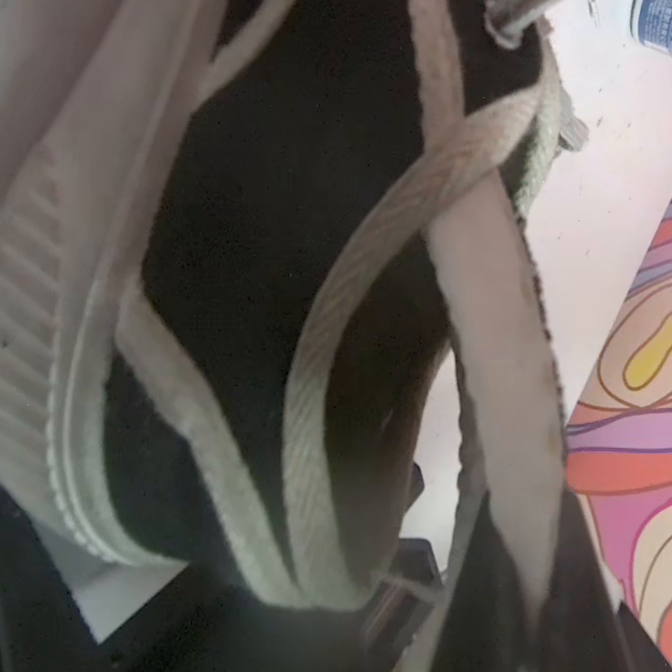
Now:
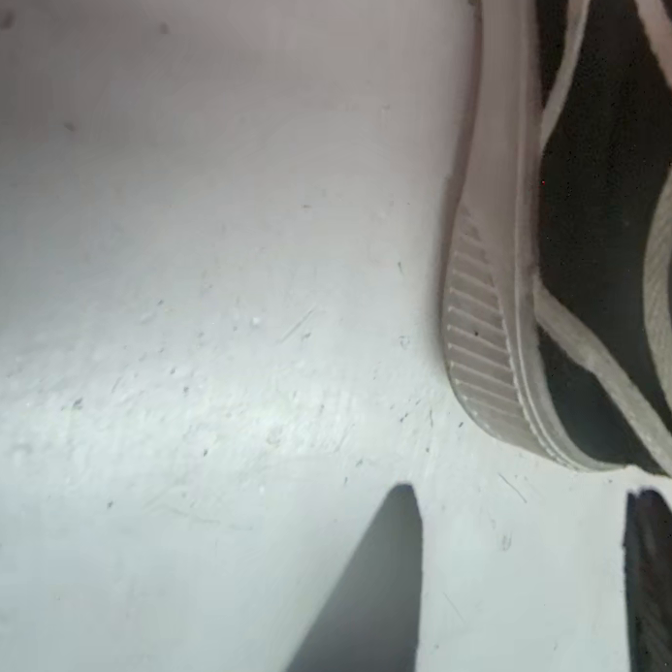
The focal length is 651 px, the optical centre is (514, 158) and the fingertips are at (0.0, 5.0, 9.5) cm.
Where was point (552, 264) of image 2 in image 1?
[167, 266]
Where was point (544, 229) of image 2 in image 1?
[167, 214]
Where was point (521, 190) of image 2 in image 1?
[147, 150]
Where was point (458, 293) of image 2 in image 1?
out of view
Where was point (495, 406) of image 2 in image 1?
[4, 459]
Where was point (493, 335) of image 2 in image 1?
[32, 352]
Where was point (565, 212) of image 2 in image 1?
[209, 199]
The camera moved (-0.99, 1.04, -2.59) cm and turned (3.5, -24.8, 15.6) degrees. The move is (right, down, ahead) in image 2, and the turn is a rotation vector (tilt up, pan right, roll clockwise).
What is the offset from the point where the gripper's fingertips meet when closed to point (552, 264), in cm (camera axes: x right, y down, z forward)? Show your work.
In image 1: (167, 266)
Lens distortion: small
With the camera's turn undone = (167, 266) rotated by (-3.5, 24.8, -15.6) degrees = (513, 339)
Parallax in y = 339 - 264 = 75 px
Pixels from centre = 339 - 158 = 181 px
Depth = (focal length * move down - pixels from centre * move ahead) / parallax = (651 * 1.04 - 181 * (-2.59)) / 75 = (677.04 - (-468.79)) / 75 = 1145.83 / 75 = 15.3 cm
Right of the camera ≈ 0.9 cm
Down from the camera ≈ 2.3 cm
Offset = (right, down, depth) - fingertips = (0.9, 2.3, 15.3) - (0.0, 5.0, 9.5) = (0.9, -2.7, 5.8) cm
Between the fingers? no
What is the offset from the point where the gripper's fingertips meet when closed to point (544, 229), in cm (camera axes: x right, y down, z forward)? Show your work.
In image 1: (167, 214)
Lens distortion: small
With the camera's turn undone = (167, 214) rotated by (-3.5, 24.8, -15.6) degrees = (501, 292)
Parallax in y = 292 - 229 = 63 px
Pixels from centre = 292 - 158 = 134 px
Depth = (focal length * move down - pixels from centre * move ahead) / parallax = (651 * 1.04 - 134 * (-2.59)) / 63 = (677.04 - (-347.06)) / 63 = 1024.1 / 63 = 16.3 cm
Right of the camera = (x - centre x) * depth / focal length = (544 - 514) * 16.3 / 651 = 0.8 cm
Down from the camera = (y - centre y) * depth / focal length = (229 - 158) * 16.3 / 651 = 1.8 cm
Offset = (right, down, depth) - fingertips = (0.8, 1.8, 16.3) - (0.0, 5.0, 9.5) = (0.8, -3.2, 6.8) cm
Between the fingers? no
